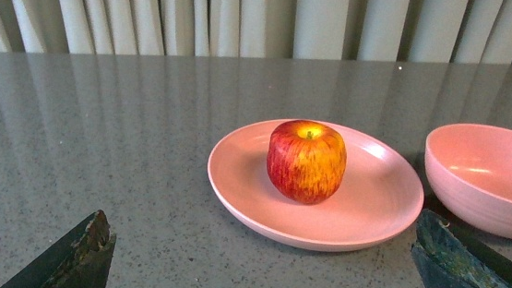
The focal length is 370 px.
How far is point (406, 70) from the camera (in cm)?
68.2
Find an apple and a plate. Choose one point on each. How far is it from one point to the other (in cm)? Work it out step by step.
Apple: pixel (306, 162), depth ≈ 29.5 cm
Plate: pixel (371, 202), depth ≈ 33.3 cm
Gap in the image plane ≈ 7.8 cm
Depth gap = 33.3 - 29.5 = 3.8 cm
Distance = sqrt(gap in the image plane^2 + depth gap^2) = sqrt(7.8^2 + 3.8^2) = 8.7 cm
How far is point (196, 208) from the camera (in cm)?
33.0
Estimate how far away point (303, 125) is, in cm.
33.5
